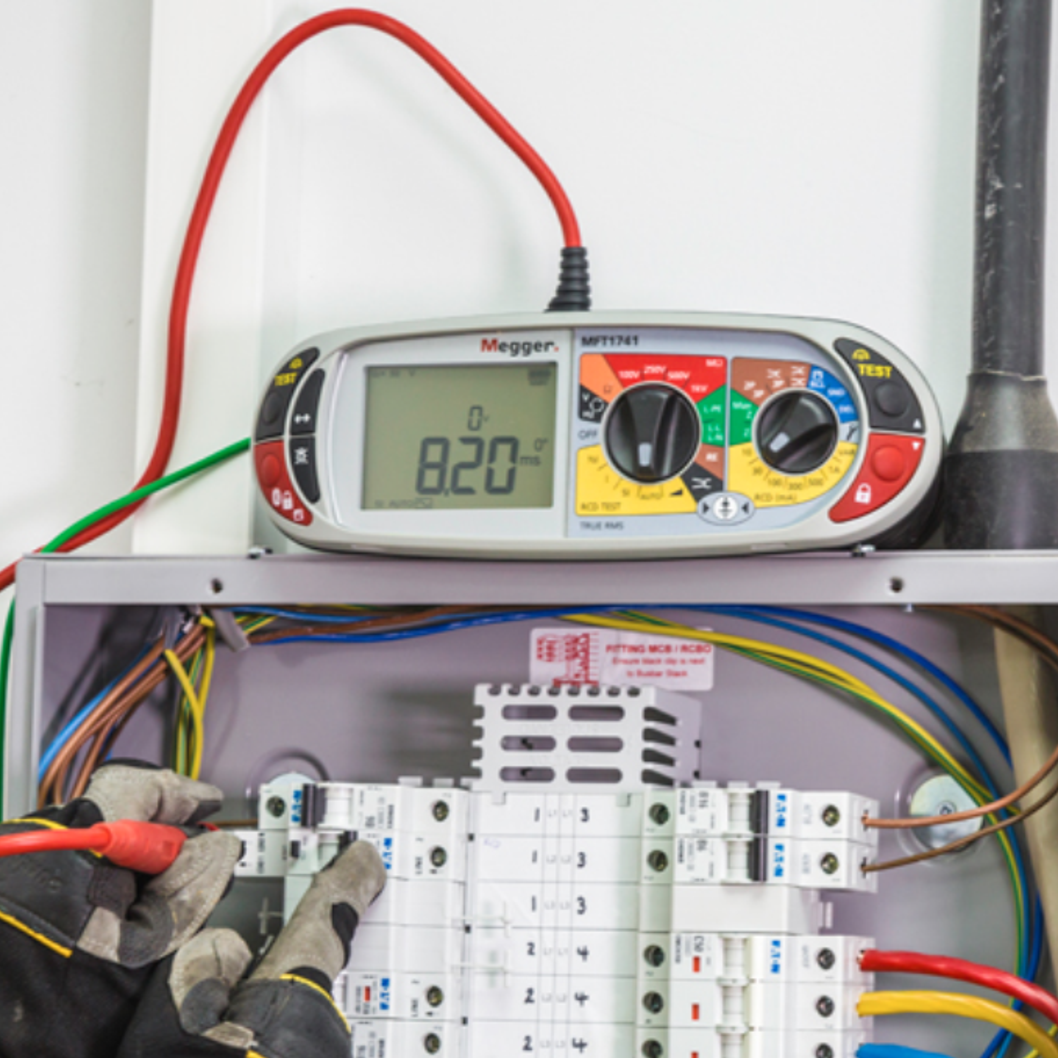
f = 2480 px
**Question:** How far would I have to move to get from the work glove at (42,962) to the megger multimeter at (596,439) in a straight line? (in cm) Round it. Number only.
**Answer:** 32

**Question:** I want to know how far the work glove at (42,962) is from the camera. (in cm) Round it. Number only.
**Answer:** 104

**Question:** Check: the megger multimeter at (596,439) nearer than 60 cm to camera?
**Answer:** no

